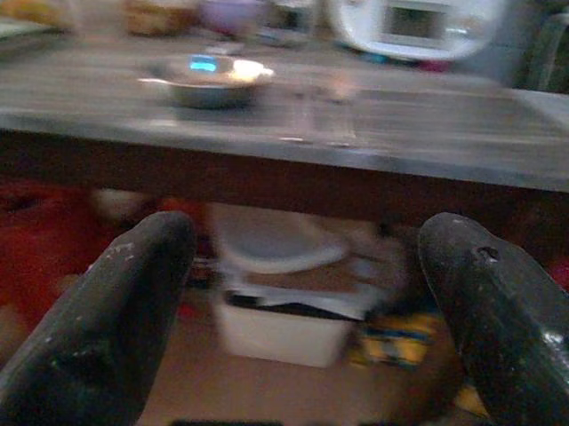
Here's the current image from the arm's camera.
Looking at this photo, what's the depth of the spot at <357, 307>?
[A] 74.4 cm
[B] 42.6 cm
[A]
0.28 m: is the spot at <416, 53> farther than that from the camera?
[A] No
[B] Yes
[B]
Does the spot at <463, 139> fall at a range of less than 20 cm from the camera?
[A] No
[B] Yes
[A]
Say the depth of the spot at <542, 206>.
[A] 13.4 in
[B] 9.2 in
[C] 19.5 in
[A]
